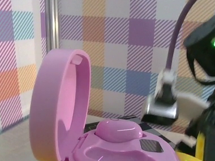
Query: the spot at column 129, row 156 further than 40 millimetres from cam
[a] No
[b] Yes
Result: [b]
Query: Looking at this photo, what's the depth of the spot at column 126, row 7?
[a] 344 millimetres
[b] 737 millimetres
Result: [b]
Query: The spot at column 3, row 67 is it farther from camera than the spot at column 85, row 71?
[a] No
[b] Yes
Result: [b]
Query: Find which of the spot at column 11, row 100 and the spot at column 197, row 160 lies farther from the camera.
[a] the spot at column 11, row 100
[b] the spot at column 197, row 160
Result: [a]
Query: The spot at column 12, row 116 — depth?
[a] 2594 millimetres
[b] 1384 millimetres
[c] 738 millimetres
Result: [c]
Query: If I drew a straight line from the spot at column 197, row 160 to the spot at column 129, row 156, how long would it be?
[a] 25 millimetres
[b] 52 millimetres
[c] 12 millimetres
[d] 109 millimetres
Result: [a]
